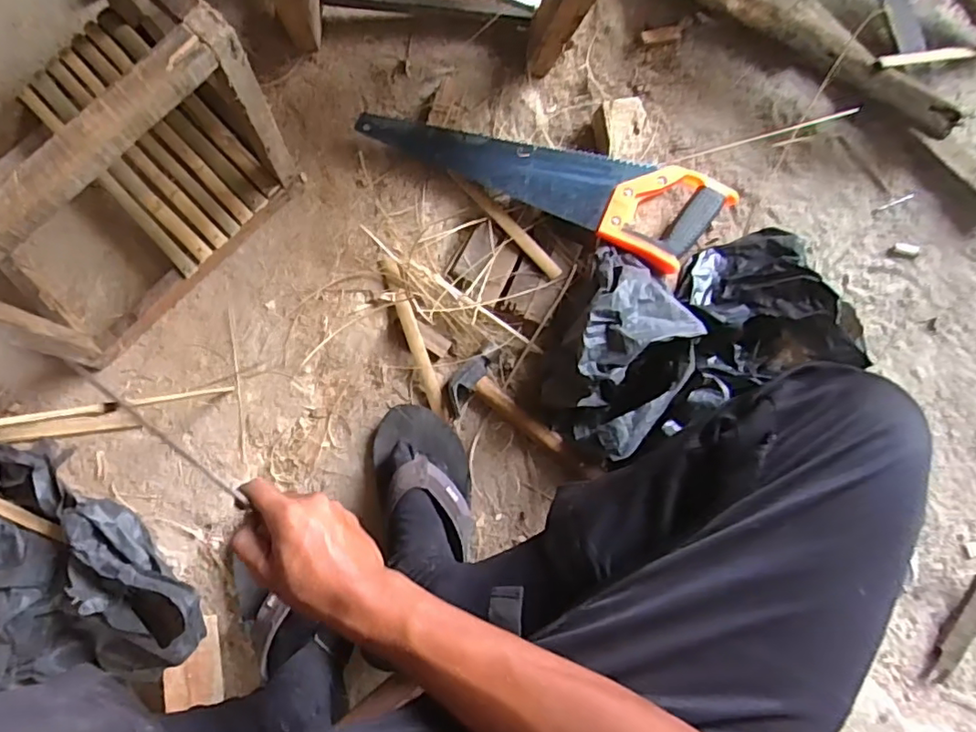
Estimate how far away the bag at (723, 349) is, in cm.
64.4
